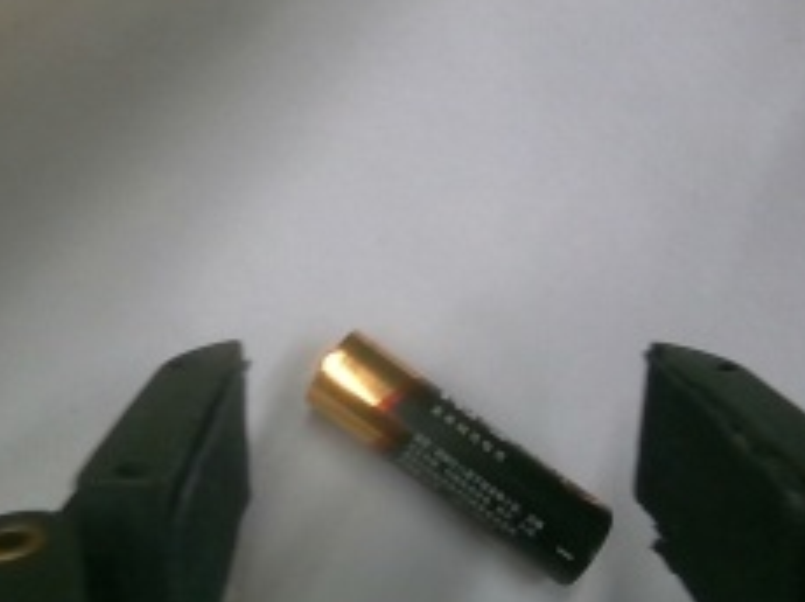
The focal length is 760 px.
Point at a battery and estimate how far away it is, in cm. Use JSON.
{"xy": [379, 400], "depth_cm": 11.6}
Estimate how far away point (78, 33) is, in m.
0.149
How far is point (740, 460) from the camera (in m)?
0.076
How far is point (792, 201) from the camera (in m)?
0.162
